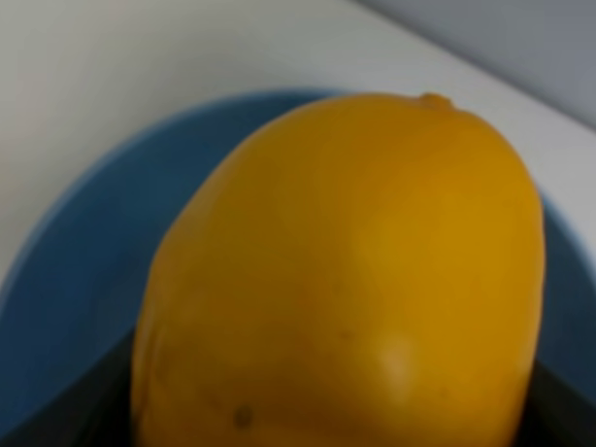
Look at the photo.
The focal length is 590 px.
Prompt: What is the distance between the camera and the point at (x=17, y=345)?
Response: 0.197 m or so.

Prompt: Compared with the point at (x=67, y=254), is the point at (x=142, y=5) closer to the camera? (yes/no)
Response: No.

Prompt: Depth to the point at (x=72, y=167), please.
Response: Maybe 0.300 m.

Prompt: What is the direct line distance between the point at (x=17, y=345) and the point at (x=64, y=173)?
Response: 0.124 m or so.

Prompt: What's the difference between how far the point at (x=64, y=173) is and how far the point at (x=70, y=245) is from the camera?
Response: That's about 0.086 m.

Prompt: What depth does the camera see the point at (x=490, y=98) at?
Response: 0.317 m or so.

